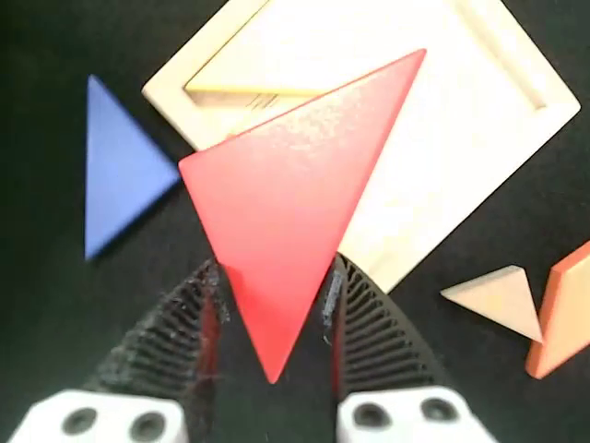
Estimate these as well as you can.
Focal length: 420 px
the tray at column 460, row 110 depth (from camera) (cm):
17.2
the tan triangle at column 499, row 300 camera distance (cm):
17.6
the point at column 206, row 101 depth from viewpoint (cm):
16.3
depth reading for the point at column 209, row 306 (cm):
10.5
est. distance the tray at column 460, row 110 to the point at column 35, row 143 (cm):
16.8
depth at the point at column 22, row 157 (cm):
16.1
